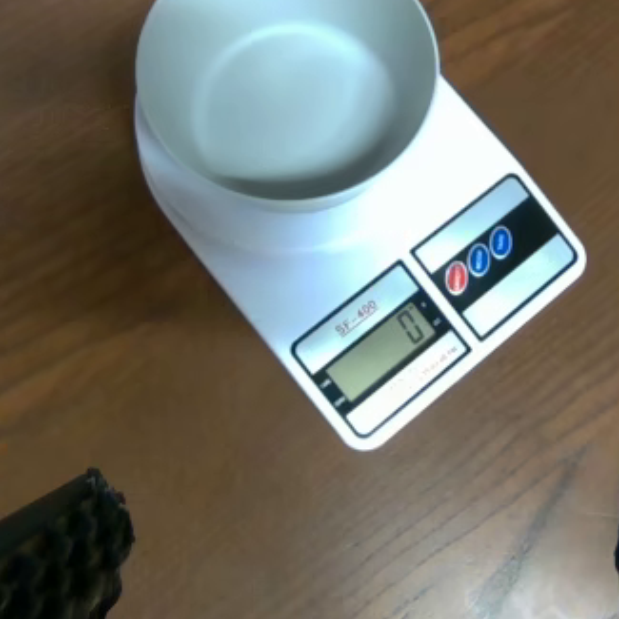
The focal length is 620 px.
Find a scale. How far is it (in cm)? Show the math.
Position in the image: (387, 279)
Edge pixels: (227, 295), (467, 106)
Apparent size = √((467 − 227)² + (295 − 106)²) = 305 px
Actual size ≈ 15.2 cm
Depth = focal length × actual size / apparent size = 620 × 15.2 / 305 = 30.9 cm
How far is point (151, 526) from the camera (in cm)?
28.5
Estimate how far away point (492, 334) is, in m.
0.300
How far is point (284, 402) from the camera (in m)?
0.300
